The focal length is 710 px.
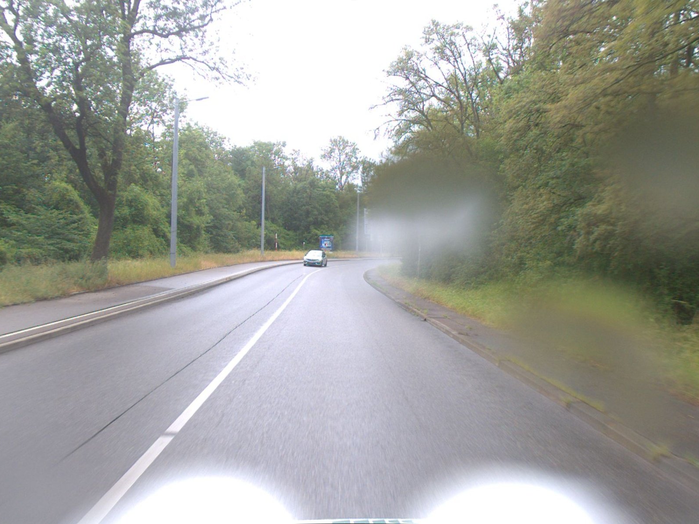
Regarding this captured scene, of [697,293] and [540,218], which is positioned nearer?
[697,293]

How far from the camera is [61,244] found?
113 ft

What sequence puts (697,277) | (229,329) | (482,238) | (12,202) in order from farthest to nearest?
(12,202), (482,238), (697,277), (229,329)

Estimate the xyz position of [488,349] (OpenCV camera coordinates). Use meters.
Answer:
(2.29, 1.37, 11.59)

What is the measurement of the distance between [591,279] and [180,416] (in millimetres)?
12823

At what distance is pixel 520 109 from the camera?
18.9 metres

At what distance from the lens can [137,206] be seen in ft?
142

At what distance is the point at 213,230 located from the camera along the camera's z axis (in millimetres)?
64058

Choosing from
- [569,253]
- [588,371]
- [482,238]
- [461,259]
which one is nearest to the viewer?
[588,371]

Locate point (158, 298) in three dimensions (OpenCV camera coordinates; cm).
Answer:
(-591, 107, 2190)

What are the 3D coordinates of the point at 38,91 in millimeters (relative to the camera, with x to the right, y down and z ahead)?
(-9154, -4788, 20781)

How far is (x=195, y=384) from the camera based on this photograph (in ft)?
27.8

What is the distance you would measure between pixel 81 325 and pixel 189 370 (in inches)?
209

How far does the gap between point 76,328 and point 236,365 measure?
17.0 ft

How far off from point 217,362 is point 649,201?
9.28m

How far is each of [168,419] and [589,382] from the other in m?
4.93

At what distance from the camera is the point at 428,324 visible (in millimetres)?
17549

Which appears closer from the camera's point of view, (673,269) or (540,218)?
(673,269)

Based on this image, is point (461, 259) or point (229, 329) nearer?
point (229, 329)

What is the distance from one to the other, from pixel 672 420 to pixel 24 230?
34.1 metres

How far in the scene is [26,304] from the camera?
17.9 metres

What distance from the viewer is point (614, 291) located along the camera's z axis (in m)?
17.2

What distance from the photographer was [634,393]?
7910mm
